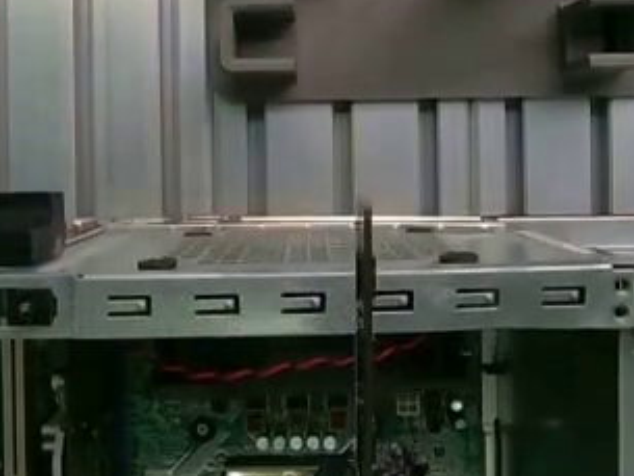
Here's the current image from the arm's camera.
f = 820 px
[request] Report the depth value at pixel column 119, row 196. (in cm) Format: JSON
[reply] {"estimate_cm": 37.4}
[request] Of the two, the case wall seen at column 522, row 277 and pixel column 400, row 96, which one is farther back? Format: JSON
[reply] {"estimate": "pixel column 400, row 96"}
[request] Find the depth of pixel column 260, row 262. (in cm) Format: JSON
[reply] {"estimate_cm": 23.3}
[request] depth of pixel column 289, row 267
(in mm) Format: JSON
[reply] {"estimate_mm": 223}
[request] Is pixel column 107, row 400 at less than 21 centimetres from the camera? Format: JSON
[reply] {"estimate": false}
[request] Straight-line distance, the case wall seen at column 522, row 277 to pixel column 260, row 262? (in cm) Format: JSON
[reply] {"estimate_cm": 7.2}
